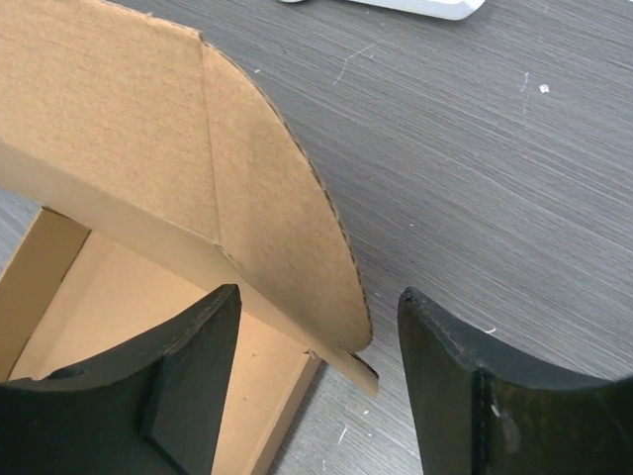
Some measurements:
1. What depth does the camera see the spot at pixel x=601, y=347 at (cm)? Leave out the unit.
30.3
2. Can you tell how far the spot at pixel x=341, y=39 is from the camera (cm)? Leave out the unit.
41.0
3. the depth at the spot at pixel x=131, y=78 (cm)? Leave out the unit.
12.9
